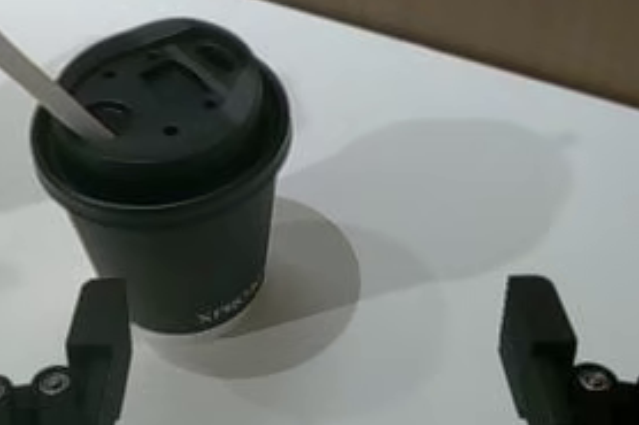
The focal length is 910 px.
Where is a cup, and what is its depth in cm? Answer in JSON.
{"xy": [171, 189], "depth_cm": 28.2}
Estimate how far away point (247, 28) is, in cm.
50.0
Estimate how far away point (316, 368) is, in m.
0.341
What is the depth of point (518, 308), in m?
0.161
